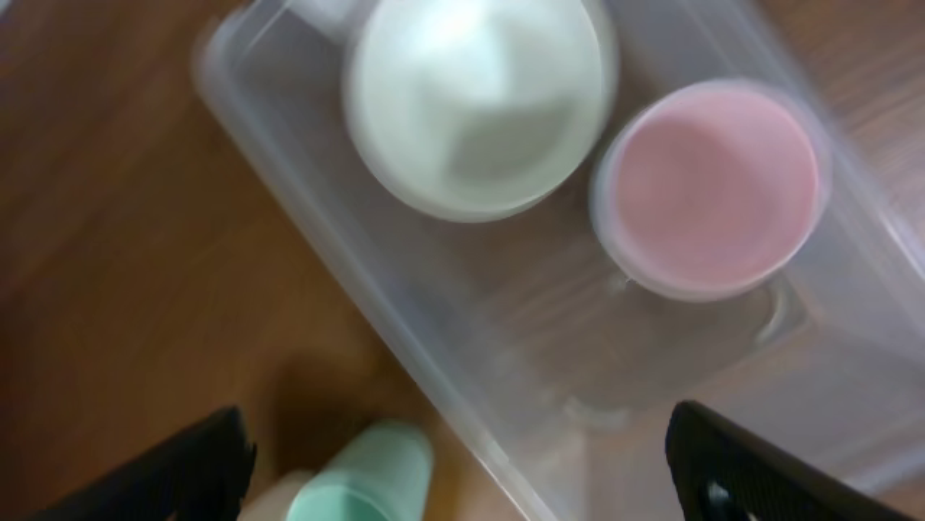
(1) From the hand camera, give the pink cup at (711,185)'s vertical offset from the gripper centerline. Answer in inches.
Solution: Moving 0.6 inches up aligns it.
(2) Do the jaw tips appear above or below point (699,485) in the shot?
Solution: In the shot, the jaw tips are above point (699,485).
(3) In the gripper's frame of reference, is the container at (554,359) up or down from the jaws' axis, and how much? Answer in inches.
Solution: Move the gripper 4.8 inches down.
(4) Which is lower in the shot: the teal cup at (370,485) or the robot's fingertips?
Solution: The teal cup at (370,485) is lower in the shot.
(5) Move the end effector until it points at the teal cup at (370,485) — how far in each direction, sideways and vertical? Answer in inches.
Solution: Go 2.0 inches left and 5.9 inches down.
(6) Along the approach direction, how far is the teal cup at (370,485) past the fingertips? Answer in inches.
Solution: Roughly 4.1 inches ahead of the tips.
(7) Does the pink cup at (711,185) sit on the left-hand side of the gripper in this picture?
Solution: no
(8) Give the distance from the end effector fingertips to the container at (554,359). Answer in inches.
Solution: The container at (554,359) is 8.9 inches away.
